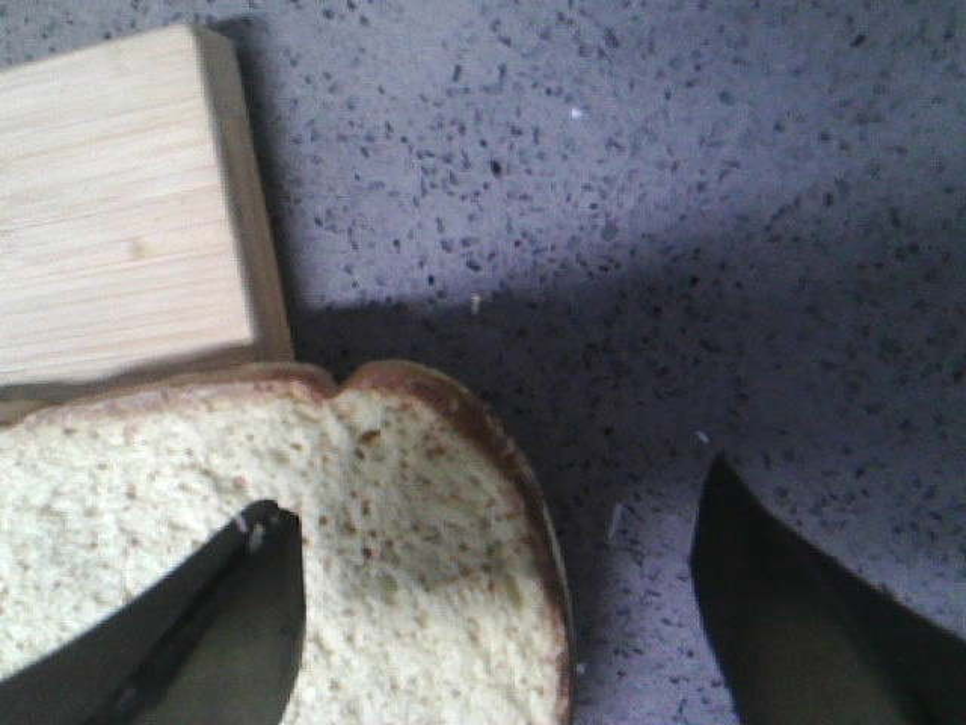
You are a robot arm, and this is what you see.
jaw alignment to the bread at (441, 620):
Left by 1 cm, down by 3 cm
